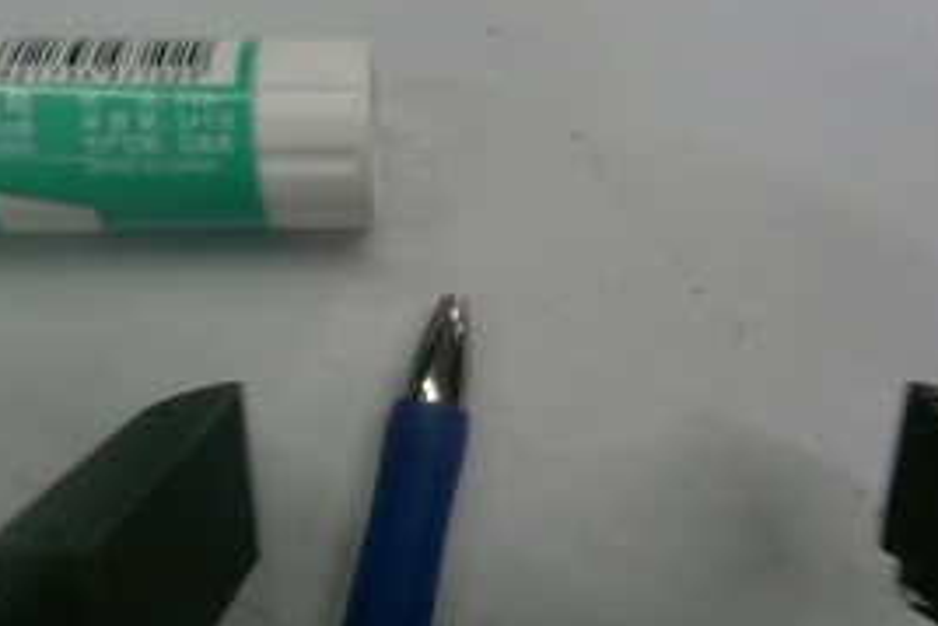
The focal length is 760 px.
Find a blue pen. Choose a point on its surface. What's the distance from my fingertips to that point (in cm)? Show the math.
Where the fingertips would meet: pixel (559, 421), depth ≈ 11.2 cm
Blue pen: pixel (400, 536), depth ≈ 10.2 cm
Ahead = object depth - fingertip depth = 10.2 - 11.2 = -1.0 cm
Right of the fingertips ≈ -2.2 cm
Down from the fingertips ≈ 1.5 cm
Total distance = √(ahead² + right² + down²) = √((-1.0)² + (-2.2)² + 1.5²) = 2.8 cm
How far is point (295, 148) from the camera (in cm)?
9.6
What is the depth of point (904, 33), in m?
0.134
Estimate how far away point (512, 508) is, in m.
0.114
